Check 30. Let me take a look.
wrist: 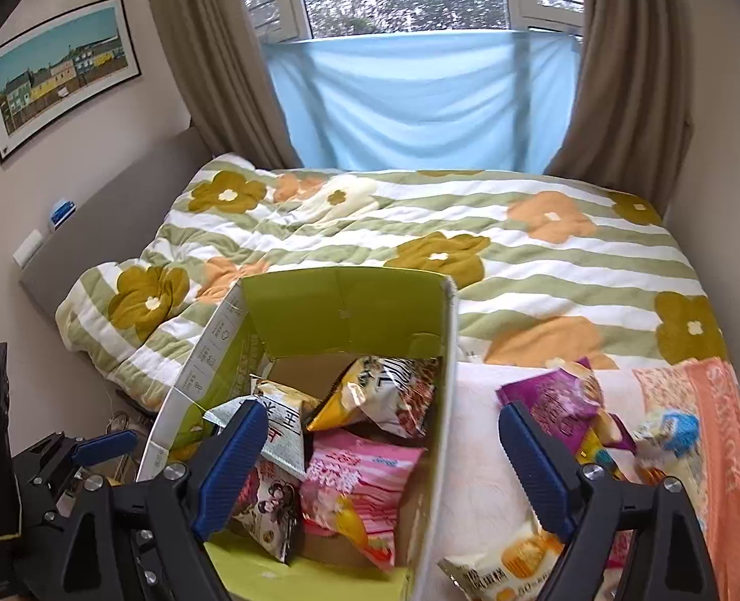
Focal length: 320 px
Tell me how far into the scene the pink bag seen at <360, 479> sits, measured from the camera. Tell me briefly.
I'd say 21.5 cm.
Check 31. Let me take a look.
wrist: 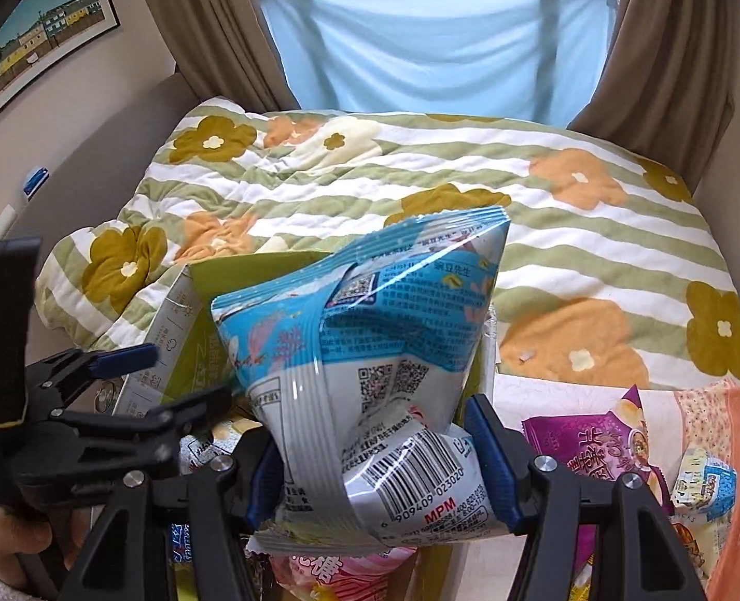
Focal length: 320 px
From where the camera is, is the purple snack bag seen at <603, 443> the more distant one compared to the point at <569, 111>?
Nope
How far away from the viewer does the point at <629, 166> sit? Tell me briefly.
I'd estimate 66.8 cm.
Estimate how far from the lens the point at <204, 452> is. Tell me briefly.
Roughly 18.4 cm.
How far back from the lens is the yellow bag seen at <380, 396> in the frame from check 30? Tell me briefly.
26.4 cm.
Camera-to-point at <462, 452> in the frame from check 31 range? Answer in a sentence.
The point at <462, 452> in the frame from check 31 sits about 8.1 cm away.
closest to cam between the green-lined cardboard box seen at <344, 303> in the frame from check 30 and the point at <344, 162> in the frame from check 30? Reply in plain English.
the green-lined cardboard box seen at <344, 303> in the frame from check 30
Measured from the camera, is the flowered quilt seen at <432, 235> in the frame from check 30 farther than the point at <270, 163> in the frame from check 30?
Nope
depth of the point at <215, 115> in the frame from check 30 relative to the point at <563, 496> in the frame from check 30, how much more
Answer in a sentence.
The point at <215, 115> in the frame from check 30 is 109.8 cm farther back.
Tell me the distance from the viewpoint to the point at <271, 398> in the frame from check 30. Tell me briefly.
Roughly 27.4 cm.
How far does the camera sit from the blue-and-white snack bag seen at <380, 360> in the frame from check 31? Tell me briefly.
Looks like 7.9 cm.
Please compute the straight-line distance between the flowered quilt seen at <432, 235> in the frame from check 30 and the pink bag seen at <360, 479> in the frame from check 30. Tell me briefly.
Around 72.5 cm, point to point.
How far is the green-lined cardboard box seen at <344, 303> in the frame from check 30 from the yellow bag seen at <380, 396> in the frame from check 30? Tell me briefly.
Approximately 12.7 cm.
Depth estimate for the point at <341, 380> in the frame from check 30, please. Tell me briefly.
Approximately 30.6 cm.
